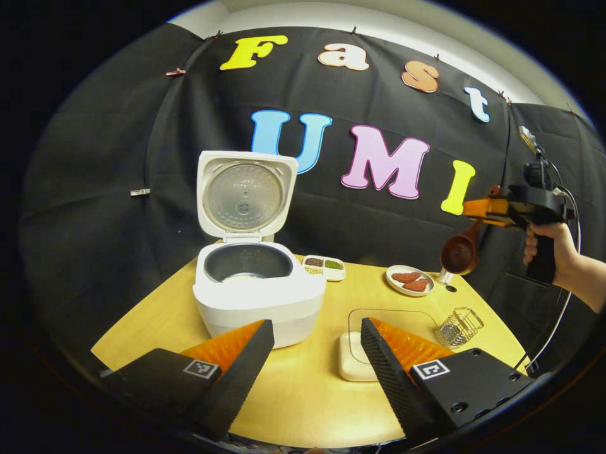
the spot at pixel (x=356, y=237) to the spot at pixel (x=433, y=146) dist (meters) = 0.591
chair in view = 0
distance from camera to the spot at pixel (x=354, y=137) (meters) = 0.732
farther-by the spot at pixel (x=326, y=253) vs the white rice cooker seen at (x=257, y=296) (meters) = 0.616
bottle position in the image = no bottle in this image
